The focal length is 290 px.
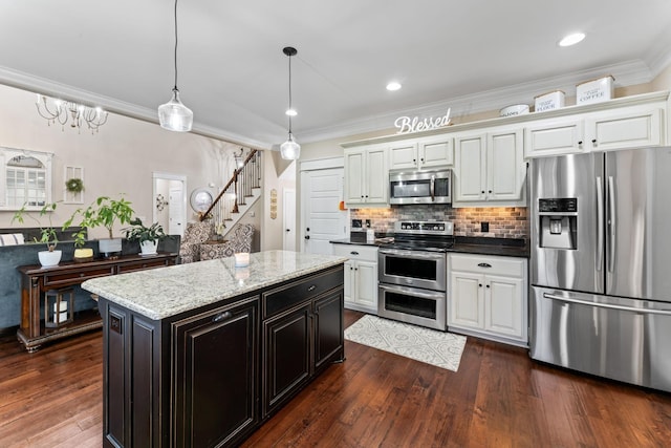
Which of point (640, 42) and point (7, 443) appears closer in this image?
point (7, 443)

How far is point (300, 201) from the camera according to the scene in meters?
5.41

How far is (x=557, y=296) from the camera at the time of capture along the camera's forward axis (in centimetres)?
259

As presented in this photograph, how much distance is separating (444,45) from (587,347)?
2905mm

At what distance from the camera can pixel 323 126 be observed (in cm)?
490

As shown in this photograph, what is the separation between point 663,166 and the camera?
223 cm

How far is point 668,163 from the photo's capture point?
222 centimetres

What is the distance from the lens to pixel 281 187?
6.73 m

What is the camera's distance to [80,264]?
3.08 m

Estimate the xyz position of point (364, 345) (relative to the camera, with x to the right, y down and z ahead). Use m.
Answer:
(0.30, 1.29, 3.05)

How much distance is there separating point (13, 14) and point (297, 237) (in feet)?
13.8

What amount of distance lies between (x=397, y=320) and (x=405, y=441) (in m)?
1.92

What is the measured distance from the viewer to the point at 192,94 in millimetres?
3613

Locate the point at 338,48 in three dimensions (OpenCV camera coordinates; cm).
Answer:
(2, -160, 264)

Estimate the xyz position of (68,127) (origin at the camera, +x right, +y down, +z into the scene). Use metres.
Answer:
(-5.47, -1.98, 5.92)

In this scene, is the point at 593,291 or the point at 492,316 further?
the point at 492,316

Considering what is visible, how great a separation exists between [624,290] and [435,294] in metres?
1.59

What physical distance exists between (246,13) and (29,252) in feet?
10.8

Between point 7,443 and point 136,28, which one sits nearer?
point 7,443

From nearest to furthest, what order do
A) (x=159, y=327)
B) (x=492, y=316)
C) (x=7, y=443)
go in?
(x=159, y=327) → (x=7, y=443) → (x=492, y=316)

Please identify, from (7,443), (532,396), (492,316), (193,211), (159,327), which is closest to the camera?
(159,327)

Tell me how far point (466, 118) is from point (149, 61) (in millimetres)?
3694

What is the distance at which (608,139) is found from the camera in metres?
2.79
